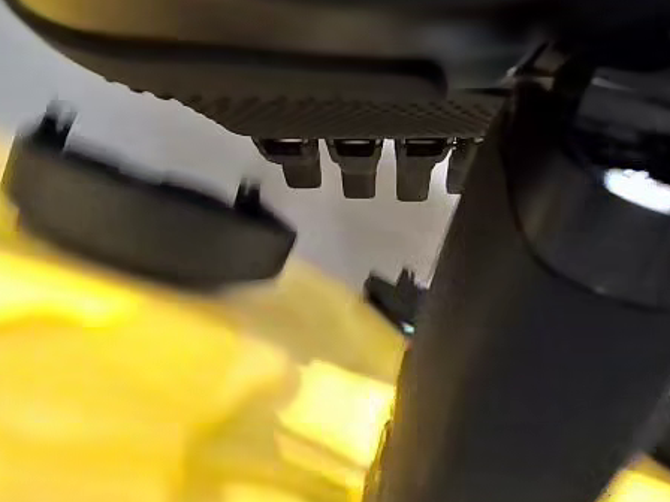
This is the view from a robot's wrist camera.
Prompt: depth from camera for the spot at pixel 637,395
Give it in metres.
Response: Estimated at 0.058 m.

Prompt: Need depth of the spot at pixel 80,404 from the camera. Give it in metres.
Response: Close to 0.136 m.

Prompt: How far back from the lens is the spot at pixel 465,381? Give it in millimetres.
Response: Close to 66 mm.

